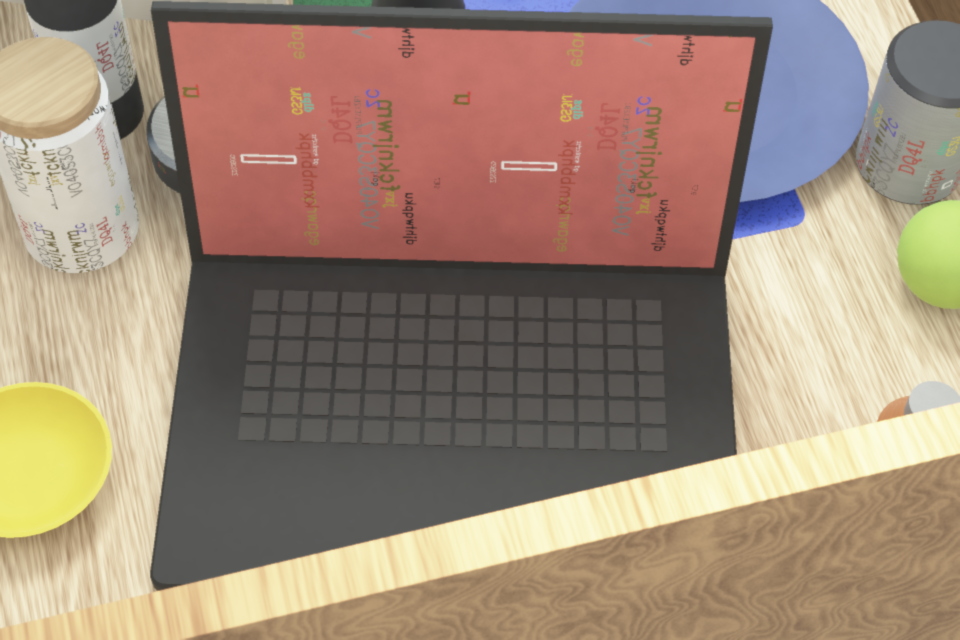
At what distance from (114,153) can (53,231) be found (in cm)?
6.7

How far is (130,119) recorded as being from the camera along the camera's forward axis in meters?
1.215

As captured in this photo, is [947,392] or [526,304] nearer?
[947,392]

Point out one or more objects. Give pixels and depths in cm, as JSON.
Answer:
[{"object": "jar", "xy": [63, 157], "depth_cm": 105.6}]

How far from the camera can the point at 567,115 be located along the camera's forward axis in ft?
3.426

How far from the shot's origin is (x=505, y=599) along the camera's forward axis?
65.6 cm

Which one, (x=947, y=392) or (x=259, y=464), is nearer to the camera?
(x=947, y=392)

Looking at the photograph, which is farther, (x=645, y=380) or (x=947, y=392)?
(x=645, y=380)

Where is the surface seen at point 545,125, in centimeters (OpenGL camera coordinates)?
(3.9, 11.6, -105.1)

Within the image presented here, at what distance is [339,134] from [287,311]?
0.134m

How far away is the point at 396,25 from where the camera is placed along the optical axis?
3.261ft

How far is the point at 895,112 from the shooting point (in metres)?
1.138

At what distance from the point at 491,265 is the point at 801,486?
1.717 feet

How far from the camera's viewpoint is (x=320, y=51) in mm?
1009

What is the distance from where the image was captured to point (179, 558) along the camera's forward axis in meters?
1.036

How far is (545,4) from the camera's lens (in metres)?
1.297

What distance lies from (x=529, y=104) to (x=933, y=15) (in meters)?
0.944

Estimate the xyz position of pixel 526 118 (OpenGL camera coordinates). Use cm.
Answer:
(2.8, 12.0, -104.7)
